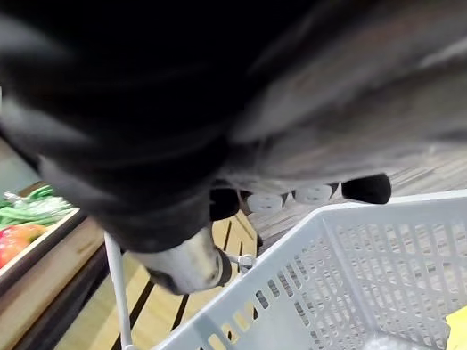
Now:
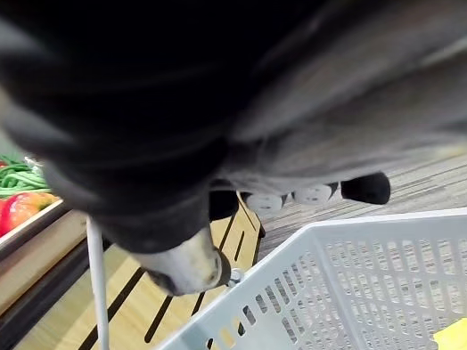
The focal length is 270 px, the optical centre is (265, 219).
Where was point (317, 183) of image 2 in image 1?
on the gripper
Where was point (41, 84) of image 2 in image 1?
on the gripper
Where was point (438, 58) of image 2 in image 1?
on the gripper
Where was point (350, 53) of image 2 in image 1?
on the gripper
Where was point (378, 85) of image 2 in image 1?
on the gripper
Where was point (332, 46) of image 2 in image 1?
on the gripper
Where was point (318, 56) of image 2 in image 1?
on the gripper
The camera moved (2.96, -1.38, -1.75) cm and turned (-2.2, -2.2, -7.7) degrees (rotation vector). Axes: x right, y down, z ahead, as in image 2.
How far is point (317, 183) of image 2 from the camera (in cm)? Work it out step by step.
In image 1: it moves with the camera, so can't triangulate
Depth by eye ≈ 7.5 cm
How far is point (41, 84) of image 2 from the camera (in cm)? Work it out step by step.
In image 1: it moves with the camera, so can't triangulate
Depth by eye ≈ 4.5 cm
